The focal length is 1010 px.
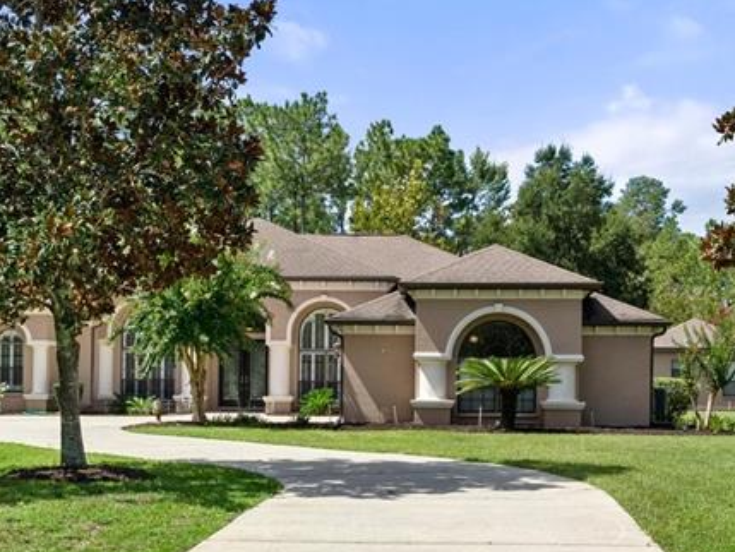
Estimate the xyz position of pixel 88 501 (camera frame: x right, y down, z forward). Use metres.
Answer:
(-3.27, 2.65, 11.79)

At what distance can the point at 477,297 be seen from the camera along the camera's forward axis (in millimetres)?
26989

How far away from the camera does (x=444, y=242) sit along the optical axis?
59.4 meters

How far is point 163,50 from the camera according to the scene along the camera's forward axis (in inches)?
544

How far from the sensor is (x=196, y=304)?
25.7 meters

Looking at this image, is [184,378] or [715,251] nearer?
[715,251]

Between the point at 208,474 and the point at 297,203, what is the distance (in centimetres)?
4534

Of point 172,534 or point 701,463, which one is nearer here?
point 172,534

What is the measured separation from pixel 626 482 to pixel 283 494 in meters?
4.83

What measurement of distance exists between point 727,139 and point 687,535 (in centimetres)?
442

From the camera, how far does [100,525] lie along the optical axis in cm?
1014

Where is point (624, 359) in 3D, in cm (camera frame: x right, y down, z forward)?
(712, 231, 2764)

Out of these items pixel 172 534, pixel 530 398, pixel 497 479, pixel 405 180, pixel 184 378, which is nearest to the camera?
pixel 172 534

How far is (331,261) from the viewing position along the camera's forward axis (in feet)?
111

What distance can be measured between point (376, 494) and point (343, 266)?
68.7ft

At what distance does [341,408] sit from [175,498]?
17722 millimetres

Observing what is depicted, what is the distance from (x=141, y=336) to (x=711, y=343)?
15.1 meters

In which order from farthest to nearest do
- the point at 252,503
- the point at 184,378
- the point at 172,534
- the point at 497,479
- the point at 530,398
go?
the point at 184,378
the point at 530,398
the point at 497,479
the point at 252,503
the point at 172,534

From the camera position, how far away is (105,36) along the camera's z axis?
14223mm

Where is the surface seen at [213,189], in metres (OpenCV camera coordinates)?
(-2.05, -1.12, 13.87)

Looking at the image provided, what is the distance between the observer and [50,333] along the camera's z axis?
3437 centimetres

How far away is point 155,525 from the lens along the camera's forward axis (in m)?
10.2

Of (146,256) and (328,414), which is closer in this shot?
(146,256)
